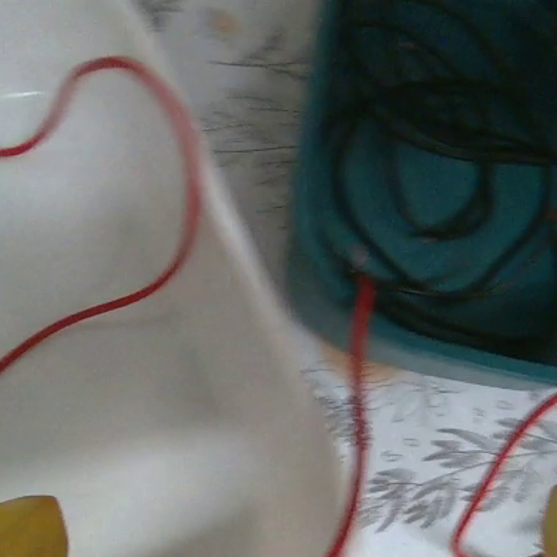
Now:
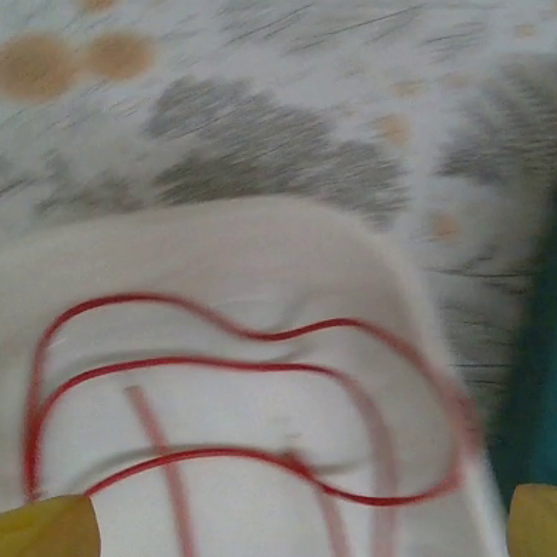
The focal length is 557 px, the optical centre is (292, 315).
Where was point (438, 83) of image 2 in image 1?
out of view
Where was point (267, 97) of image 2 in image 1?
out of view
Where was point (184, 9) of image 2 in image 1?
out of view
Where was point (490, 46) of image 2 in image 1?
out of view
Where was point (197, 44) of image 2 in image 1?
out of view
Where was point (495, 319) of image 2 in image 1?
[286, 104]
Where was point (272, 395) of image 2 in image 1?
[53, 193]
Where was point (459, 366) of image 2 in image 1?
[254, 150]
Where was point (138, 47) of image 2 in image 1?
out of view
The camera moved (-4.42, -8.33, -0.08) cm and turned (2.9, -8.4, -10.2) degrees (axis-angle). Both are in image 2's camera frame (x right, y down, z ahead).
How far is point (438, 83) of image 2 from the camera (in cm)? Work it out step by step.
Same point in image 1: out of view, so can't triangulate
Depth by eye ≈ 29.7 cm
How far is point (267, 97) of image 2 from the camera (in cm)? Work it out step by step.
Same point in image 1: out of view, so can't triangulate
Depth by eye ≈ 27.8 cm
